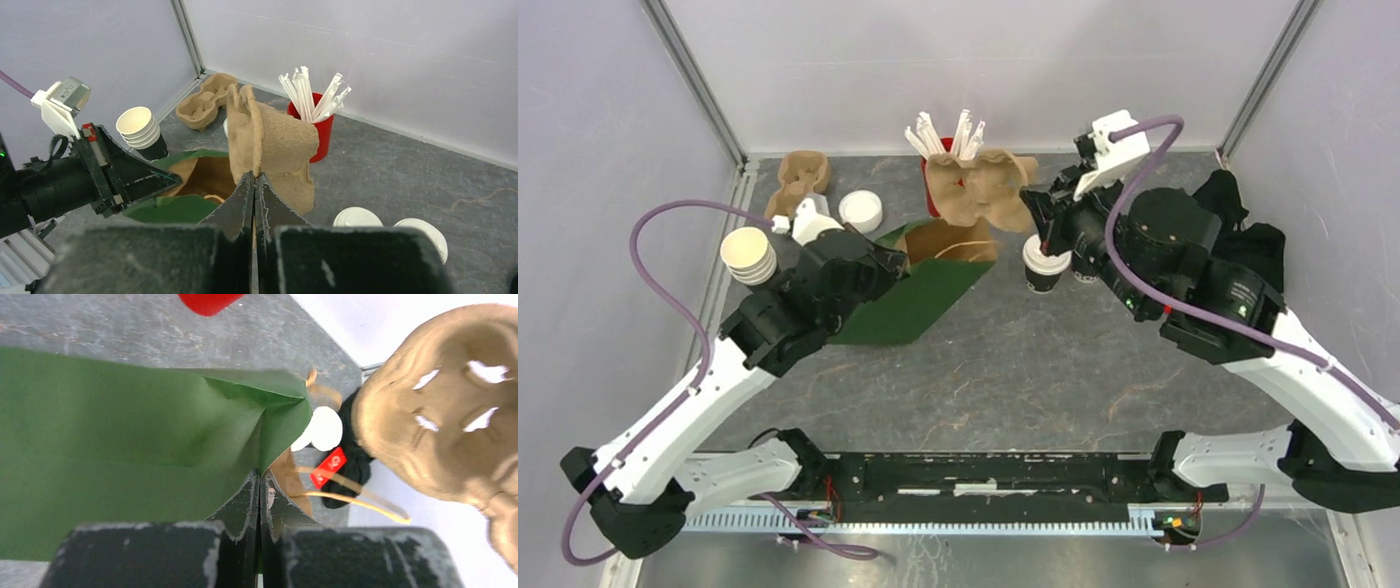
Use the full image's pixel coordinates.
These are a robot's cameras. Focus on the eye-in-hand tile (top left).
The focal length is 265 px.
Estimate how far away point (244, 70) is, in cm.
91.3
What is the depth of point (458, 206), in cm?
58.7
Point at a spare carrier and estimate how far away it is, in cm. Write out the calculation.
Location: (207, 103)
Endpoints: (184, 123), (235, 77)
Span in the image = sqrt((235 - 184)^2 + (123 - 77)^2) = 69 px
Real span ≈ 21.6 cm
Distance = focal length * real span / span in the image = 265 * 21.6 / 69 = 83.0 cm
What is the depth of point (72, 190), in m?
0.264
